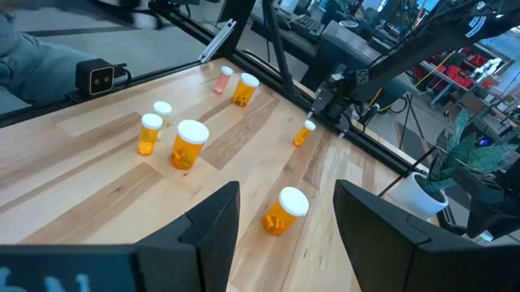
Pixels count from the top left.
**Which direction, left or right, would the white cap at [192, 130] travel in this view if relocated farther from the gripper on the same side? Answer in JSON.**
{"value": "left"}

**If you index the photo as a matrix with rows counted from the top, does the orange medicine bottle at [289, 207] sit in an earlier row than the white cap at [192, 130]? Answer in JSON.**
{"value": "no"}

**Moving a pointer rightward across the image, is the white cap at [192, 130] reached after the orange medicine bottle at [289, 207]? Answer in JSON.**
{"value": "no"}

